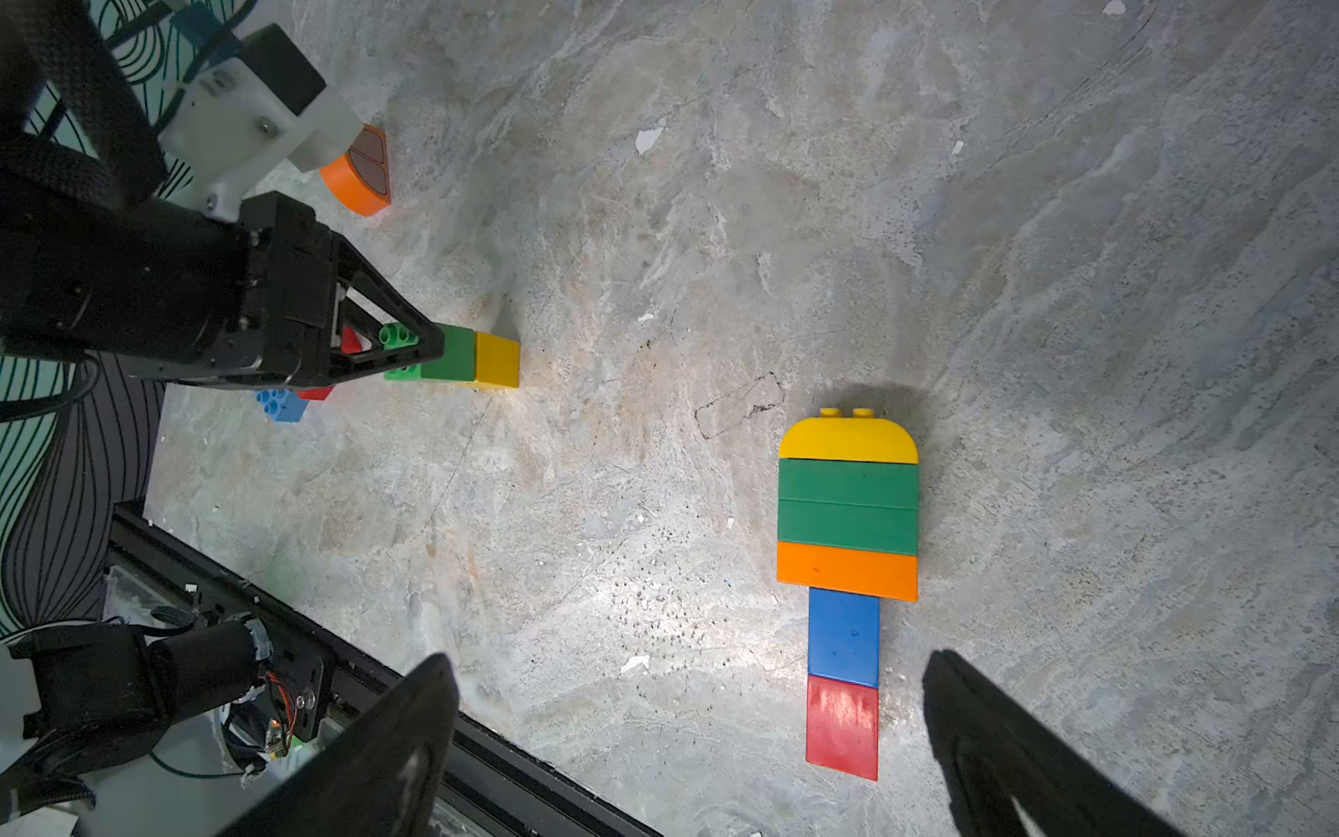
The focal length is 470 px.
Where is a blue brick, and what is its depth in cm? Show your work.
Location: (844, 614)
Opposite edges: (809, 637), (879, 639)
Size in pixels = sqrt((879 - 809)^2 + (639 - 637)^2) = 70 px
Physical size: about 3.1 cm
Depth = focal length * physical size / size in pixels = 470 * 3.1 / 70 = 20.8 cm
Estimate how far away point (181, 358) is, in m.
0.185
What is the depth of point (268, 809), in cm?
6.0
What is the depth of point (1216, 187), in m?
0.208
